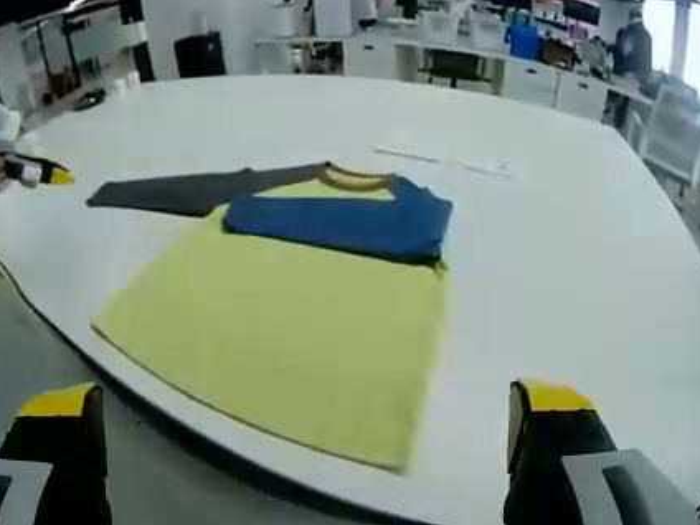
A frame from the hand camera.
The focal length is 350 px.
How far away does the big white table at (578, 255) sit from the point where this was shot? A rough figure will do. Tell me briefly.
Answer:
Close to 43 cm.
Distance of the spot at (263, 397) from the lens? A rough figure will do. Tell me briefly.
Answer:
Somewhere near 29 cm.
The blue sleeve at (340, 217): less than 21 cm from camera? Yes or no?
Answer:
No
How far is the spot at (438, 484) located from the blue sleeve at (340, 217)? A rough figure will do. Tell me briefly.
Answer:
The distance is about 36 cm.
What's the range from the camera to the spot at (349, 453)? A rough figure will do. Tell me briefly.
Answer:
About 25 cm.
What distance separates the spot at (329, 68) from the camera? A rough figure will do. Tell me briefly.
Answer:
Somewhere near 392 cm.
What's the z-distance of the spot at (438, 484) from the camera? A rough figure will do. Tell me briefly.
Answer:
Around 23 cm.
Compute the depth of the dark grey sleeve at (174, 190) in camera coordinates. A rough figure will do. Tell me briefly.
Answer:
Roughly 55 cm from the viewpoint.
